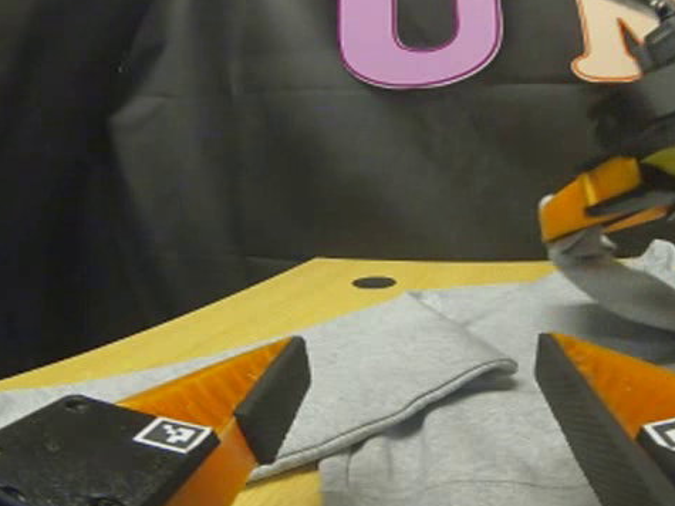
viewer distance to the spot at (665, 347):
263 millimetres
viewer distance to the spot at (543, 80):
602 millimetres
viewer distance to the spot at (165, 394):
116 millimetres
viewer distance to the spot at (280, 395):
138 millimetres
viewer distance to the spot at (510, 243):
694 millimetres
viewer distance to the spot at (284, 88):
728 millimetres
